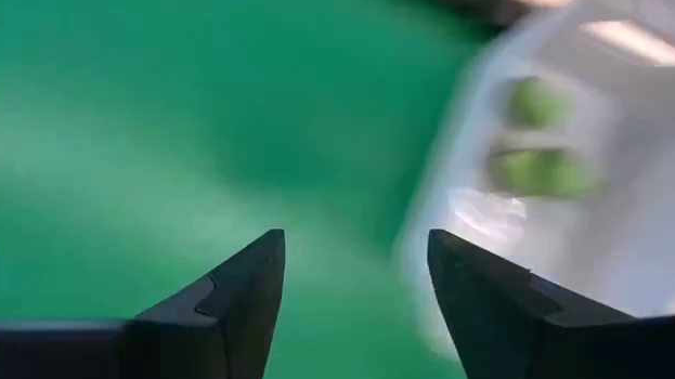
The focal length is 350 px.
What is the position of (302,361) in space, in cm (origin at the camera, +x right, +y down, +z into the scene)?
(-2.7, 13.2, 26.7)

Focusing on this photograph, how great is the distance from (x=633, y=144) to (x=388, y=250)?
0.185 m

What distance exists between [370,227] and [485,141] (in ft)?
0.341

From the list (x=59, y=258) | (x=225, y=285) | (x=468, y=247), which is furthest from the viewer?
(x=59, y=258)

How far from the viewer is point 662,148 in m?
0.235

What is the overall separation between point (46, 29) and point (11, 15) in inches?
0.78

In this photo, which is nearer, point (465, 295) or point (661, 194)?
point (465, 295)

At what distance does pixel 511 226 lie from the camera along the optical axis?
0.271 meters

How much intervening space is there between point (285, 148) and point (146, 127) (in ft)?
0.306

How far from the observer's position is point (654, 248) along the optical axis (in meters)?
0.233

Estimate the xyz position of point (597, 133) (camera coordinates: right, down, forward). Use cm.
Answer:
(18.7, -4.0, 25.4)

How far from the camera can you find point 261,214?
0.251 metres

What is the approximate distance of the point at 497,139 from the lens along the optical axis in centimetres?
25.4

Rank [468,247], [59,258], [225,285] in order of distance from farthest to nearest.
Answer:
[59,258] > [468,247] > [225,285]

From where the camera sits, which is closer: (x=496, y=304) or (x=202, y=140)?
(x=496, y=304)

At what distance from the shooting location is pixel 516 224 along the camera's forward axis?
27.2 centimetres

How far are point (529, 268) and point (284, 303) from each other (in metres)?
0.190

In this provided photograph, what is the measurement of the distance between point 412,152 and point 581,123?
0.124 metres

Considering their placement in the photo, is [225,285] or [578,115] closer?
[225,285]

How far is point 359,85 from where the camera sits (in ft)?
0.826

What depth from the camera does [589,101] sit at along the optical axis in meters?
0.254

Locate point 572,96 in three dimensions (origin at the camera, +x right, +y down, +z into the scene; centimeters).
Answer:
(16.8, -6.6, 25.3)

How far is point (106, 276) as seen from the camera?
0.783ft
